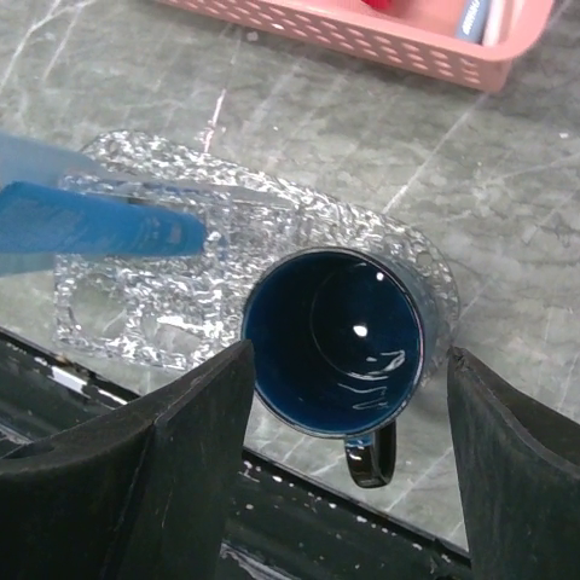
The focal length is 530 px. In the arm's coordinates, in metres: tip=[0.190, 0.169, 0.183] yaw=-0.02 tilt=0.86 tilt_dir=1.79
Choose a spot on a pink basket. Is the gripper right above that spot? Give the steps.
Pink basket: at (401, 36)
Spot straight below the gripper: (425, 311)
Offset right in the image ≈ -0.004 m
Offset up in the image ≈ 0.126 m
Image right, in the arm's axes = (cos(yaw), sin(yaw)) = (cos(-0.02), sin(-0.02)) = (1.000, -0.020)
Image up, in the arm's axes = (-sin(yaw), cos(yaw)) = (0.020, 1.000)
Move = offset right * image right + offset up * image up = -0.004 * (1.000, -0.020) + 0.126 * (0.020, 1.000) = (-0.001, 0.126) m
Target = tip + move = (0.190, 0.169) + (-0.001, 0.126) = (0.189, 0.295) m
Length of the move = sqrt((-0.001)^2 + 0.126^2) = 0.126 m
Lined up (within 0.02 m)? 0.126 >= 0.02, so no
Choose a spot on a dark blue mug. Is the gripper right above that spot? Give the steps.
Dark blue mug: at (341, 319)
Spot straight below the gripper: (425, 311)
Offset right in the image ≈ -0.055 m
Offset up in the image ≈ -0.008 m
Image right, in the arm's axes = (cos(yaw), sin(yaw)) = (cos(-0.02), sin(-0.02)) = (1.000, -0.020)
Image up, in the arm's axes = (-sin(yaw), cos(yaw)) = (0.020, 1.000)
Move = offset right * image right + offset up * image up = -0.055 * (1.000, -0.020) + (-0.008) * (0.020, 1.000) = (-0.055, -0.007) m
Target = tip + move = (0.190, 0.169) + (-0.055, -0.007) = (0.135, 0.162) m
Length of the move = sqrt((-0.055)^2 + (-0.007)^2) = 0.055 m
Lined up (within 0.02 m)? 0.055 >= 0.02, so no
